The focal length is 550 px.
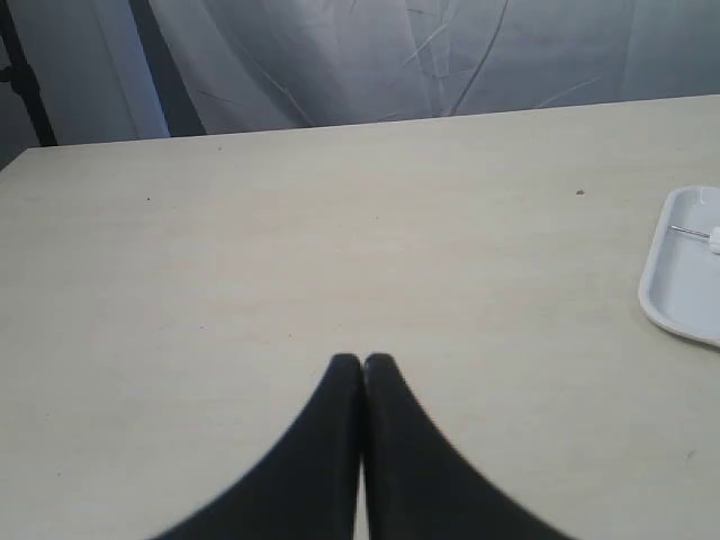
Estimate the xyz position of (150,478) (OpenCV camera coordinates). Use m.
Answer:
(-0.105, 0.118, 0.283)

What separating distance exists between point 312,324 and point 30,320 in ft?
0.67

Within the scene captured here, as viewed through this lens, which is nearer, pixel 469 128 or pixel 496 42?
pixel 469 128

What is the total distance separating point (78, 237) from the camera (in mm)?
488

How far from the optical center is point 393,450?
79 millimetres

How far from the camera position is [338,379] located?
102 mm

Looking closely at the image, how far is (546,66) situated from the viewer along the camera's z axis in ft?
2.42

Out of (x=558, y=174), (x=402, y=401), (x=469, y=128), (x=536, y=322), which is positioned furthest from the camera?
(x=469, y=128)

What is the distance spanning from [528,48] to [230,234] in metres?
0.48

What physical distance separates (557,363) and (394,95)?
1.752ft

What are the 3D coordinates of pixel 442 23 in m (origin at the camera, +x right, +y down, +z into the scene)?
(0.107, -0.282, 0.709)

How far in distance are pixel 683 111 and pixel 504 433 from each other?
0.49m

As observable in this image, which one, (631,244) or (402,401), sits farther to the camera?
(631,244)

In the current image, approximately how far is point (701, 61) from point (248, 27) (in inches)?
23.34

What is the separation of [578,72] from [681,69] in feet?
0.42

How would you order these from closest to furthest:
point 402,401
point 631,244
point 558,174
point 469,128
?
point 402,401 < point 631,244 < point 558,174 < point 469,128

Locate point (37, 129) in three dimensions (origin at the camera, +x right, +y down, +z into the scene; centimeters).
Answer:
(-42.2, -15.1, 73.7)

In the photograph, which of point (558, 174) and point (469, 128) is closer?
point (558, 174)

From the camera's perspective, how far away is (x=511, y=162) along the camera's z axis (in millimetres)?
541

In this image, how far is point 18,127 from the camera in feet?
2.43

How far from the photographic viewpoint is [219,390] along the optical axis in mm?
327

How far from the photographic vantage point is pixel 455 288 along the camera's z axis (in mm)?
389

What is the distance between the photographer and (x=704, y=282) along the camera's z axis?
0.37 m
